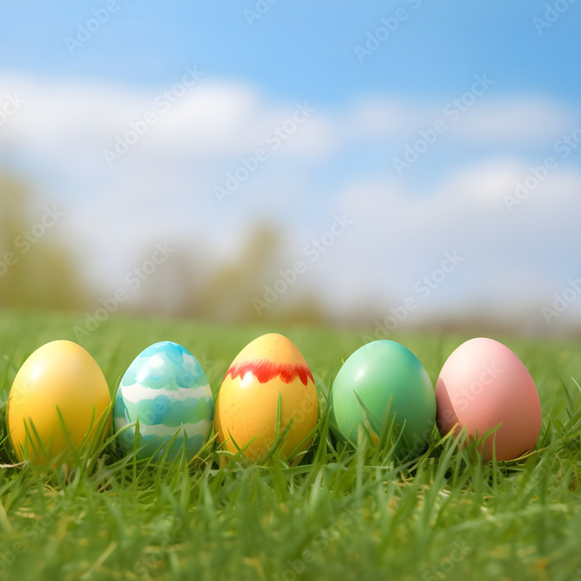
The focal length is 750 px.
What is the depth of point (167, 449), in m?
0.318
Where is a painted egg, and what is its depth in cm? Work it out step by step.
Position in the image: (267, 401)
Endpoints: (258, 461), (277, 334)
Size in the image = √((277 − 258)² + (461 − 334)²) = 128 px
Real size ≈ 5.6 cm
Depth = focal length × real size ÷ size in the image = 750 × 5.6 ÷ 128 = 32.8 cm
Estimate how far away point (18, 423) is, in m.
0.324
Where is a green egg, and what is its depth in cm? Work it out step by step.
Position in the image: (377, 391)
Endpoints: (337, 373), (435, 421)
Size in the image = √((435 − 337)² + (421 − 373)²) = 109 px
Real size ≈ 4.8 cm
Depth = focal length × real size ÷ size in the image = 750 × 4.8 ÷ 109 = 33.0 cm
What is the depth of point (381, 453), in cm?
32.6
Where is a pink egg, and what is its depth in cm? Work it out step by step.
Position in the image: (489, 398)
Endpoints: (455, 349), (527, 450)
Size in the image = √((527 − 455)² + (450 − 349)²) = 124 px
Real size ≈ 5.6 cm
Depth = focal length × real size ÷ size in the image = 750 × 5.6 ÷ 124 = 33.9 cm
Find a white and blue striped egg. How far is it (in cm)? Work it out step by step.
Position in the image: (163, 404)
Endpoints: (155, 457), (172, 341)
Size in the image = √((172 − 155)² + (457 − 341)²) = 117 px
Real size ≈ 5.1 cm
Depth = focal length × real size ÷ size in the image = 750 × 5.1 ÷ 117 = 32.7 cm
